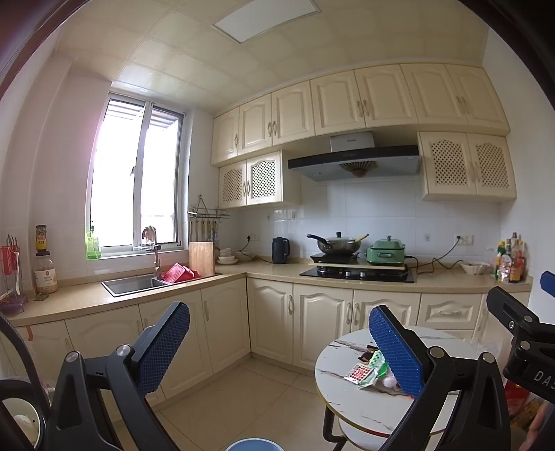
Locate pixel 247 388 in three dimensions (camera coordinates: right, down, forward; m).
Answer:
(-0.217, 1.026, 1.388)

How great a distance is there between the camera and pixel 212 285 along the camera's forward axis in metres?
1.54

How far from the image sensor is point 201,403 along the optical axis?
116.4 centimetres

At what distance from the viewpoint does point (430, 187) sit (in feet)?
4.03

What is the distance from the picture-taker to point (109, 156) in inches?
55.09

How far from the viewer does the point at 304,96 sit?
1615mm

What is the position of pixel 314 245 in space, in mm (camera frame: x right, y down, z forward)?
(352, -11, 2110)

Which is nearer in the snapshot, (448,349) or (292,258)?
(448,349)

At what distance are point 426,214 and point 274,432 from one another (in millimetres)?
1922

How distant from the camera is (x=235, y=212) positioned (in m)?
2.51

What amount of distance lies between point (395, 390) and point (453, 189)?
1.39 metres

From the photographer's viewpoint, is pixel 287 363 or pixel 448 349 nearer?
pixel 448 349

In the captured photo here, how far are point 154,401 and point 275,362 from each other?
1.06 metres

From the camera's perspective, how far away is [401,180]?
1656 mm

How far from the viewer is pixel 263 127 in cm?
186.5

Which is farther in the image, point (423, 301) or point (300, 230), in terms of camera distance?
point (300, 230)

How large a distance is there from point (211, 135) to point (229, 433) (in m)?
2.67

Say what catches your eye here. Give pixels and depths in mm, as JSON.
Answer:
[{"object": "tiled floor", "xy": [243, 399], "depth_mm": 1258}]
